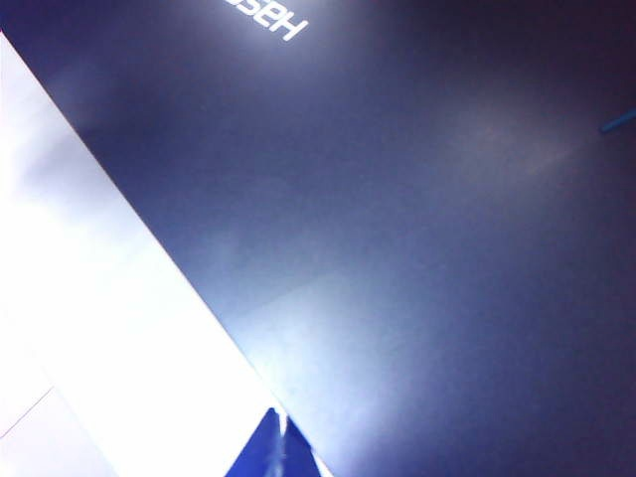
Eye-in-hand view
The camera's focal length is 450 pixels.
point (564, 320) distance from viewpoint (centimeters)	8.8
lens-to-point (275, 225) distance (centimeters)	10.8
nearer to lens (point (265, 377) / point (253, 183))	point (265, 377)
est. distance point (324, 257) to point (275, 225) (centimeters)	1.5
